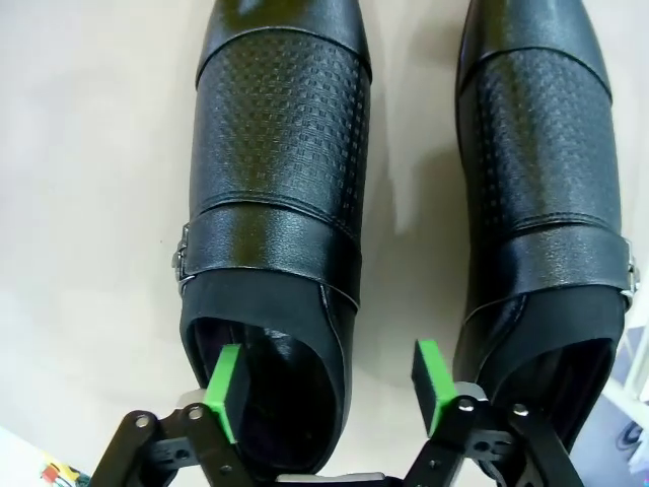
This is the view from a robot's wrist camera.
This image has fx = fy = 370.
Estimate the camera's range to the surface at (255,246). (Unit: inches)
Approx. 4.8 in.
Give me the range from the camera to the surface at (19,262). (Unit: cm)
Approx. 25.1 cm.
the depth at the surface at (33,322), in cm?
Approx. 27.6 cm.
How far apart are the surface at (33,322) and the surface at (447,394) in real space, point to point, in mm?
Approx. 368 mm.
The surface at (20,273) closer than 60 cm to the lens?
Yes.
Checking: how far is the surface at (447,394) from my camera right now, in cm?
Approx. 10.1 cm.
